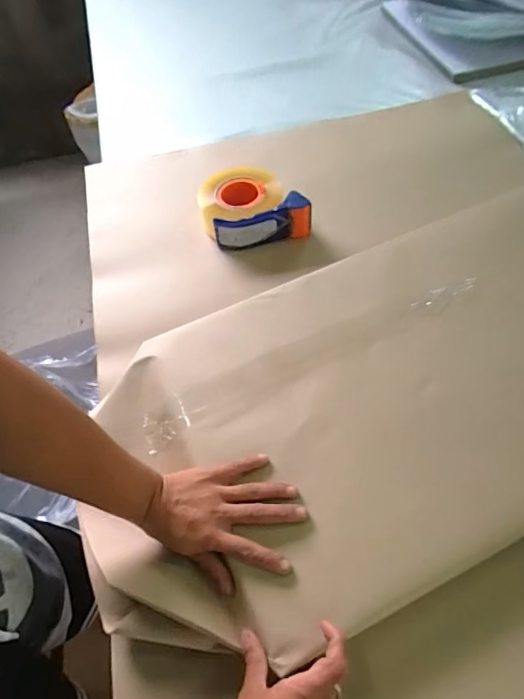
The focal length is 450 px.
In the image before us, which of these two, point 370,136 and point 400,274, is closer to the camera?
point 400,274

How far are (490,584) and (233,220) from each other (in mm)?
547

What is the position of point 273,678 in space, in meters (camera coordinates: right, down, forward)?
(0.009, 0.274, 0.374)

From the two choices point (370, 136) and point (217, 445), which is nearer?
point (217, 445)

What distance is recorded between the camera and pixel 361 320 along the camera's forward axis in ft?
1.84

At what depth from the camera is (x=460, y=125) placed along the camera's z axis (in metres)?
0.85

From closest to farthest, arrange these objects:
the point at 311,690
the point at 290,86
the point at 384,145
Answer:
the point at 311,690 < the point at 384,145 < the point at 290,86

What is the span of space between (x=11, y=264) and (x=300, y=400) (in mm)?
1920

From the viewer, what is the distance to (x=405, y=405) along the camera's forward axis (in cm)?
49.4

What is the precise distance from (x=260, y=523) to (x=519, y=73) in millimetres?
1008

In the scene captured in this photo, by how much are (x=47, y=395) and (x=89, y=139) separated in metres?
1.93

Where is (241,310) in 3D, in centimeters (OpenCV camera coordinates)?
(-2.7, -5.1, 58.3)

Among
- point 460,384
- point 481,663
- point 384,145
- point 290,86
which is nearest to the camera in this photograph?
point 481,663

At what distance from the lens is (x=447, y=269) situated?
59.1cm

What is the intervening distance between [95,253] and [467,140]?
68.5 cm

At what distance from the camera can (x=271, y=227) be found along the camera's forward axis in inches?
27.14

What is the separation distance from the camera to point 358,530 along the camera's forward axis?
1.451ft

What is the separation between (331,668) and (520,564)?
220 mm

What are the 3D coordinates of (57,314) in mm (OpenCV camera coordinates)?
(-823, -142, 1811)

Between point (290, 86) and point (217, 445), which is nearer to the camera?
point (217, 445)

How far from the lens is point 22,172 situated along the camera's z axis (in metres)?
2.25

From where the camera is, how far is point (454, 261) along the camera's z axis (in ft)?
1.95

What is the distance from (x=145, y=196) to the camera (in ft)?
2.65
